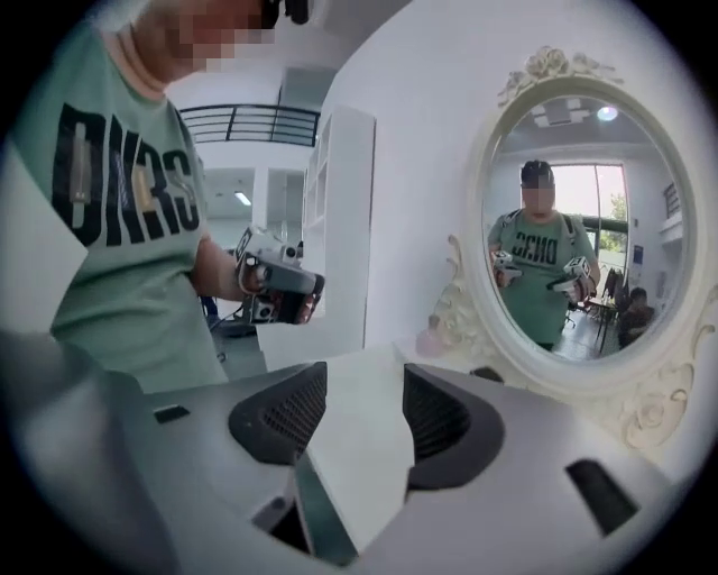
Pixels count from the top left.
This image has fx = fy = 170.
Input: Could you check if the surface at <349, 204> is closer to the camera than 100 centimeters?
Output: yes
Input: Could you check if the surface at <300, 348> is closer to the camera than 50 centimeters?
Output: no
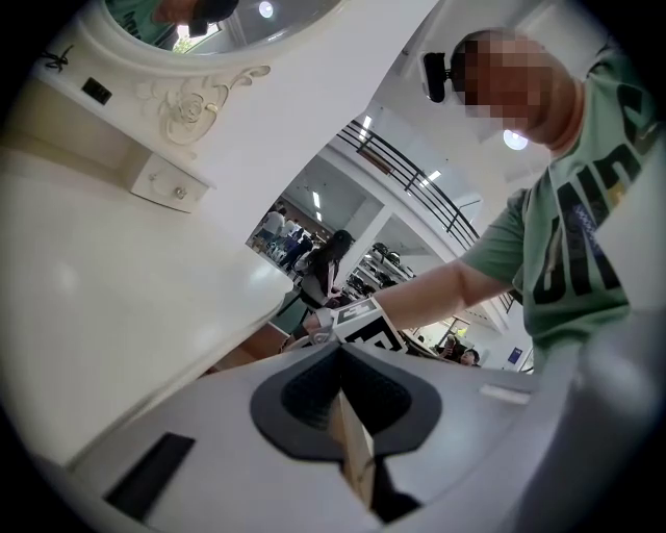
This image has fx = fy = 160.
Input: Could you check if the surface at <388, 372> is closer to the camera than 10 centimeters?
Output: yes
Input: Could you check if the surface at <396, 221> is closer to the camera than 600 centimeters?
Output: yes
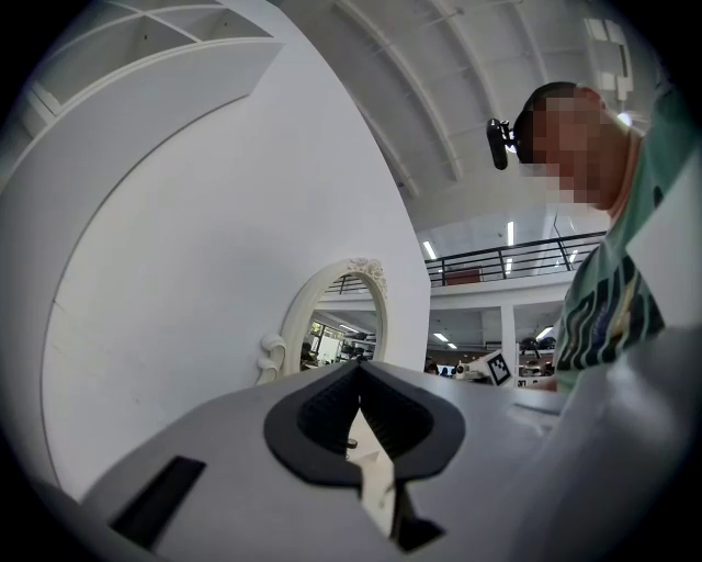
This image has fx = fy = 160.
Input: Could you check if the surface at <428, 206> is closer to the camera than 700 centimeters?
Output: yes
Input: Could you check if the surface at <480, 186> is closer to the camera than 300 centimeters?
Output: no
